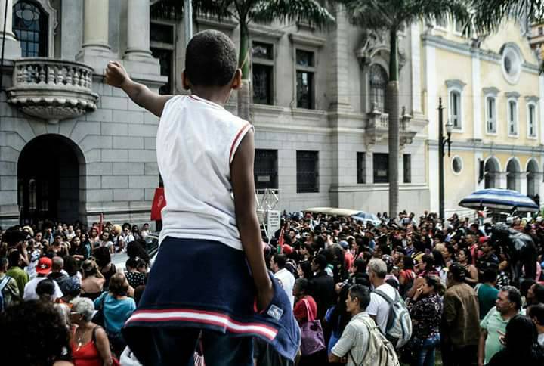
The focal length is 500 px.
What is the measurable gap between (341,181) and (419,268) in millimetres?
21830

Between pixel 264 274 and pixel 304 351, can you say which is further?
pixel 304 351

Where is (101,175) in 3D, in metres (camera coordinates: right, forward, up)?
(-6.31, 18.69, 0.29)

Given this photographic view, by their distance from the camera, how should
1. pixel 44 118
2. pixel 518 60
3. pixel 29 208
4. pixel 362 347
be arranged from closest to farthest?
pixel 362 347 < pixel 44 118 < pixel 29 208 < pixel 518 60

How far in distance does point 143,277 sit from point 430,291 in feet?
12.3

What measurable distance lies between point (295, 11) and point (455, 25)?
19796 millimetres

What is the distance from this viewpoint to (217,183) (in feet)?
6.75

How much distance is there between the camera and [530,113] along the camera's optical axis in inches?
1793

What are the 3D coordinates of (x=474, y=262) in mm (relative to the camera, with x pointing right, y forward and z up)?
(4177, 10430, -1632)

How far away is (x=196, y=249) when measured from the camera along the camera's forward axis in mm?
2002

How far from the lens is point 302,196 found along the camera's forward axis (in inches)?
1130

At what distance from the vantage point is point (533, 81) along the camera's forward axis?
45562mm

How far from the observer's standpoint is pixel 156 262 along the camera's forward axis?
2.10 metres

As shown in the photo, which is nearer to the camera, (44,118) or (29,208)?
(44,118)

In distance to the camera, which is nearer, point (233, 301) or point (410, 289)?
point (233, 301)

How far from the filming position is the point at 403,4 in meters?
25.2

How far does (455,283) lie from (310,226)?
12142 mm

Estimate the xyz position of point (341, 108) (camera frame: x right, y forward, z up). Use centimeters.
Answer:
(415, 2997, 442)

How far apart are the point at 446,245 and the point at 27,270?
825cm

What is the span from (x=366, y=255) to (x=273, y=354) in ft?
25.6

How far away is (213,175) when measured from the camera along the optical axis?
2.06 m

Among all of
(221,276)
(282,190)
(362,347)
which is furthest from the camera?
(282,190)

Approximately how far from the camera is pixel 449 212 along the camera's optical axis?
1443 inches
